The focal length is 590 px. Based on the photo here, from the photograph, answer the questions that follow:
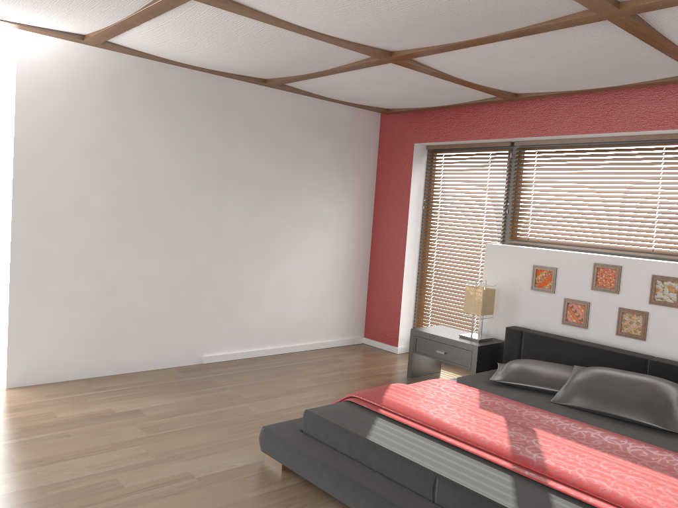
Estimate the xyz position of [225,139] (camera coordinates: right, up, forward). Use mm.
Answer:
(-960, 966, 4965)

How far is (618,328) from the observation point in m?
4.16

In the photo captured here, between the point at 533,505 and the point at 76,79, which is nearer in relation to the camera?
the point at 533,505

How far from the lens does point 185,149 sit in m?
4.74

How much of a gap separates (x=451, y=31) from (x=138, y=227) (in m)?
2.79

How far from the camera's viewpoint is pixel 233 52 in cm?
365

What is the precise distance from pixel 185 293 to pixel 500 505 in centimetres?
329

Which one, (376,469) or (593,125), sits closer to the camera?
(376,469)

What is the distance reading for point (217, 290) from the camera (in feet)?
16.6

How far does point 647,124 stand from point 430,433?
2781 mm

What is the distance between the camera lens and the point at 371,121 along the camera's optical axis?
604 centimetres

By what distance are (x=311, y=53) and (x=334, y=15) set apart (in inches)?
31.9

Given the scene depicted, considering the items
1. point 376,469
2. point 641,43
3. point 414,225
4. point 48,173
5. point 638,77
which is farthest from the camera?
point 414,225

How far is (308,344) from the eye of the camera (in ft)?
18.9

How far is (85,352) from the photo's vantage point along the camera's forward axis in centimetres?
438

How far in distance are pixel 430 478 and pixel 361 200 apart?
3.88 meters

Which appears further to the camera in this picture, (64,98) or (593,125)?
(593,125)

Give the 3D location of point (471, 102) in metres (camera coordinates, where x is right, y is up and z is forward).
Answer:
(1.11, 1.26, 4.89)

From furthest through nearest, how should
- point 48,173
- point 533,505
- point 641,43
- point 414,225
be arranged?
point 414,225 → point 48,173 → point 641,43 → point 533,505

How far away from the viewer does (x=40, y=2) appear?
297 cm

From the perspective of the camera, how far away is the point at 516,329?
4576mm

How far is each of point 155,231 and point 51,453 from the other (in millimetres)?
1976

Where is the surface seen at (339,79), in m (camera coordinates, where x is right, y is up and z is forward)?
(0.00, 1.29, 4.34)
